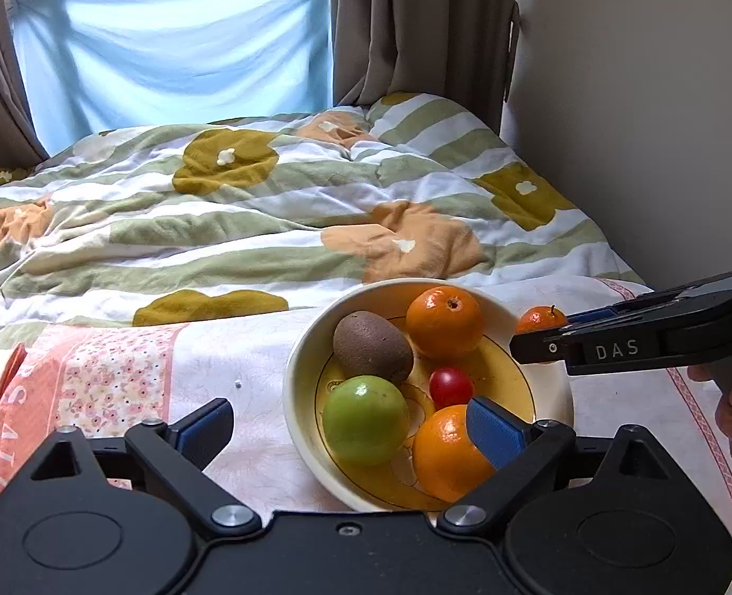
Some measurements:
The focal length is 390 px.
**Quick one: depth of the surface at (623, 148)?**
Somewhere near 81.7 cm.

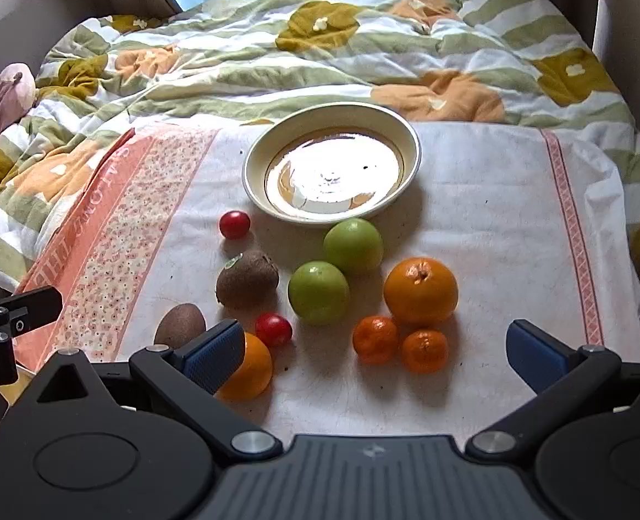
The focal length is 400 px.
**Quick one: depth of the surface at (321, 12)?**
Somewhere near 103.3 cm.

